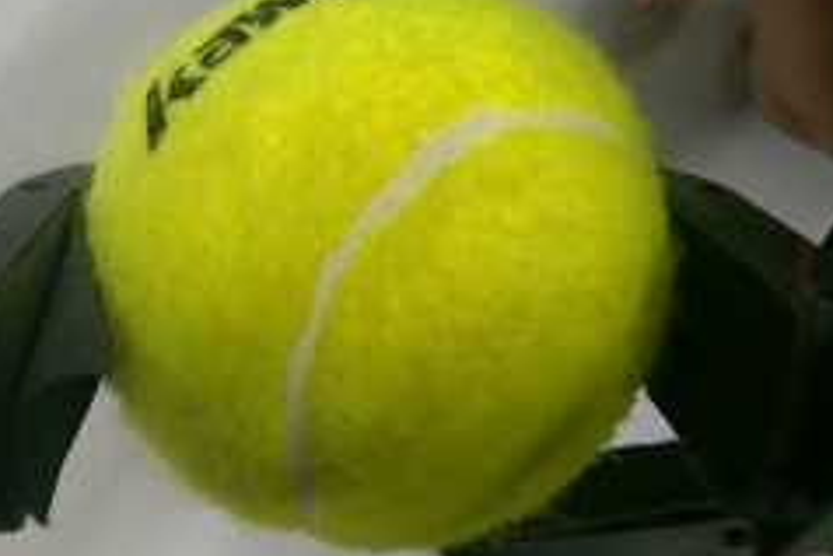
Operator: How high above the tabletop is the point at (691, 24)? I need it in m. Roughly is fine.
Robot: 0.00
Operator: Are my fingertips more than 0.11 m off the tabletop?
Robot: no
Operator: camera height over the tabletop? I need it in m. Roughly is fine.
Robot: 0.16
